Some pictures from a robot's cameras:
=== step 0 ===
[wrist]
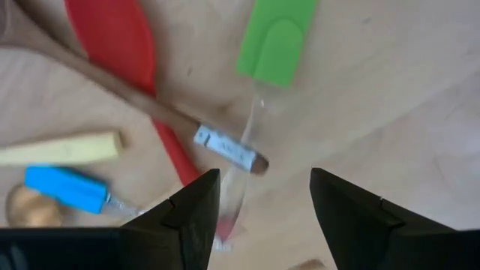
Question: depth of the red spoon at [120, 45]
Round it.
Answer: Its depth is about 13 cm.

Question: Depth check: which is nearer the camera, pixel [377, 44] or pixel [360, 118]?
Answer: Pretty sure it's pixel [377, 44].

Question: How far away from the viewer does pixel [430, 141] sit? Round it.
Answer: About 17 cm from the camera.

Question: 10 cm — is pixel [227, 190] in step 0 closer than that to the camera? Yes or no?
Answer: No

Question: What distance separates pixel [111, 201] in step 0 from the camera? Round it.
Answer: About 21 cm from the camera.

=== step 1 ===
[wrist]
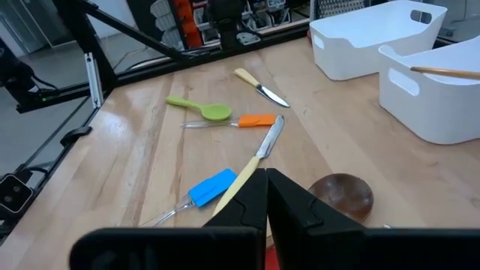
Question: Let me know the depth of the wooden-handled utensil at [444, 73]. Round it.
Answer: Estimated at 23 cm.

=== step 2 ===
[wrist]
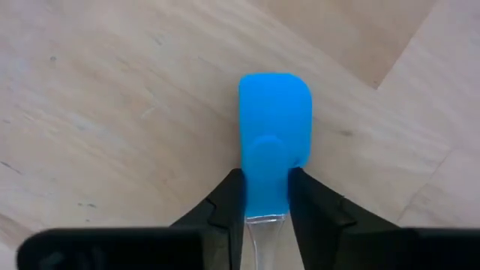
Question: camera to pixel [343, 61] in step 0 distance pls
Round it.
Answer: Maybe 15 cm.

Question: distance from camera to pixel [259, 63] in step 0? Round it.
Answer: Approximately 14 cm.

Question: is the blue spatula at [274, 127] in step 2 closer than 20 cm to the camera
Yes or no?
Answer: Yes

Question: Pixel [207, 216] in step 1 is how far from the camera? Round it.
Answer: Maybe 27 cm.

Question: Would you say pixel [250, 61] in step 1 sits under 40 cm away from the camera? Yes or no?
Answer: No

